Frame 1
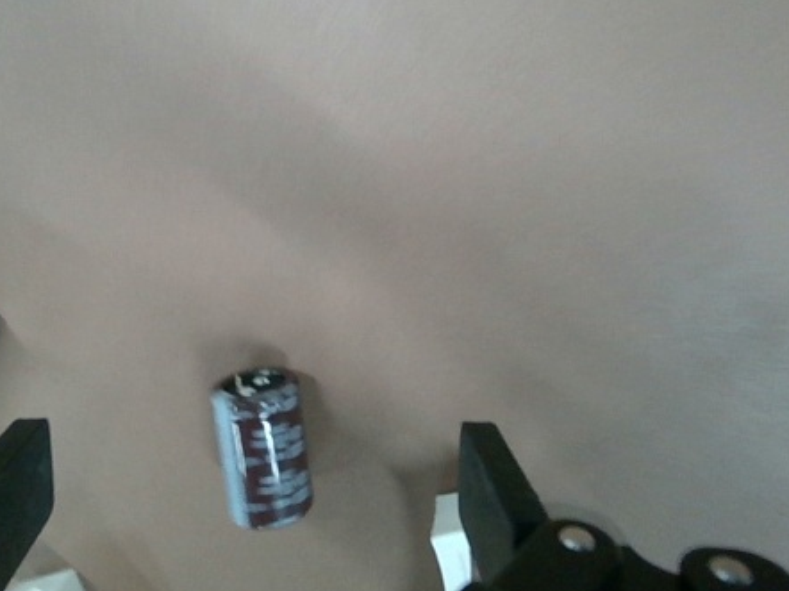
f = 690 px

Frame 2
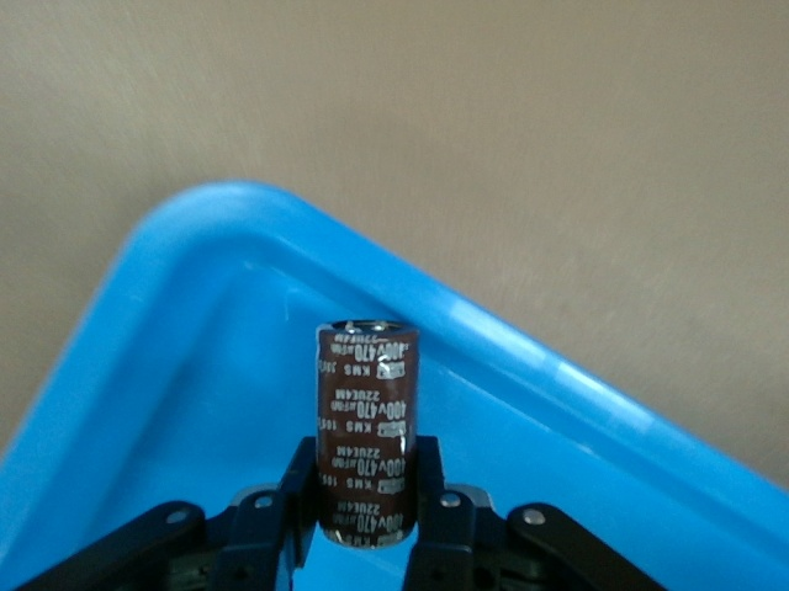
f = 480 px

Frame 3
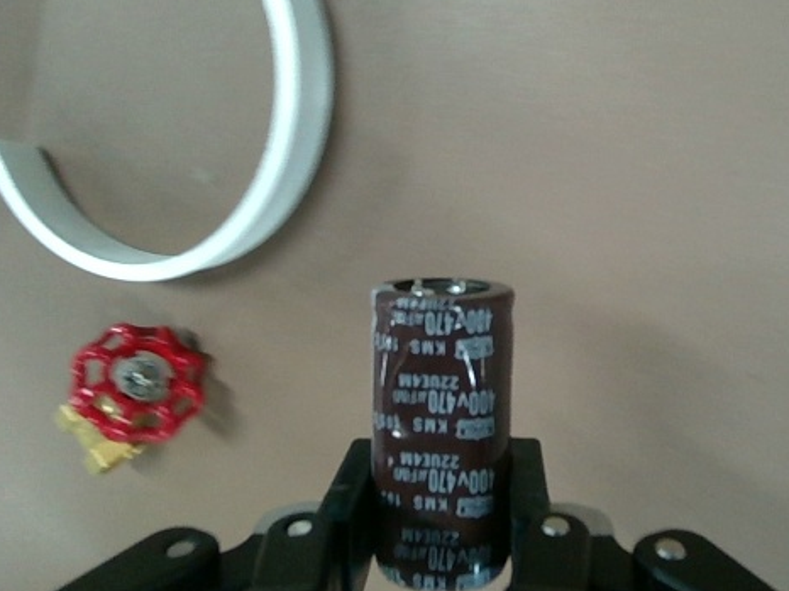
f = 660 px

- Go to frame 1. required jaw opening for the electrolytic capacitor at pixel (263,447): 1.2 inches
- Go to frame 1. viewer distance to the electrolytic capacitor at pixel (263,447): 9.2 inches
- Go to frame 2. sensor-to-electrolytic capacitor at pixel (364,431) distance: 4.8 inches
